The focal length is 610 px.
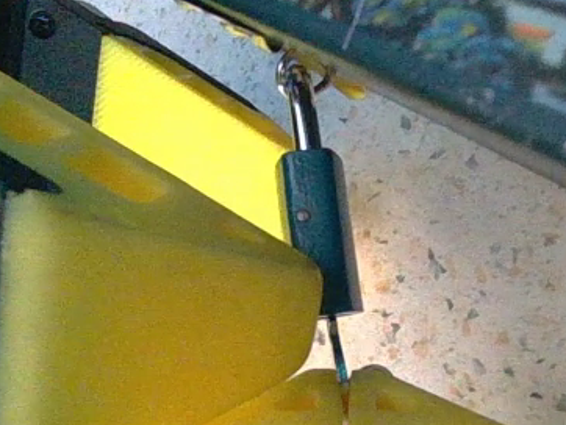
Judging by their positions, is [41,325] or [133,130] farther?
[133,130]

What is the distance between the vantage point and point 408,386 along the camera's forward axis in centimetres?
8.4

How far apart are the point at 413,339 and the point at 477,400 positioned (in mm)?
18

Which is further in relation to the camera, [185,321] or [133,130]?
[133,130]

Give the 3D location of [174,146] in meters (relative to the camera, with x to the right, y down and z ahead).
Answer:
(-0.023, -0.014, 0.131)

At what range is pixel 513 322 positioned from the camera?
11.2 centimetres

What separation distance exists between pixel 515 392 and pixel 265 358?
2.21 inches

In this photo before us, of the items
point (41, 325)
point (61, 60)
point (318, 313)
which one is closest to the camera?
point (41, 325)

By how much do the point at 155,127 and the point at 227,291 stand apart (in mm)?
70

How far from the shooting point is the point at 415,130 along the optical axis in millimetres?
138

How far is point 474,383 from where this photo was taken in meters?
0.115

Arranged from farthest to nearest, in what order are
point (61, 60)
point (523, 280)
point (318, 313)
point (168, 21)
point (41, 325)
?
point (168, 21) → point (61, 60) → point (523, 280) → point (318, 313) → point (41, 325)

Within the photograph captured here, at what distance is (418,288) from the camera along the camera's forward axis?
129 millimetres

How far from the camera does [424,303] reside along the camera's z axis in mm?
127

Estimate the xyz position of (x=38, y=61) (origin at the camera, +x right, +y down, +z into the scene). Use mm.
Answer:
(-52, -32, 133)

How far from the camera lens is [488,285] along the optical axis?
11.7 centimetres

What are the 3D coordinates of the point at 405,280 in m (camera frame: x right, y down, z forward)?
(0.027, 0.015, 0.131)

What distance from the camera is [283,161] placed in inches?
3.79

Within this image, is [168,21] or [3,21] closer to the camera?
[3,21]

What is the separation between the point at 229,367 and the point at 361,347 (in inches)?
2.66

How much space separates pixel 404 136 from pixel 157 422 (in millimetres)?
91

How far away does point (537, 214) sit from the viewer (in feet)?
0.370

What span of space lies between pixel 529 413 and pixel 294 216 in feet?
0.184
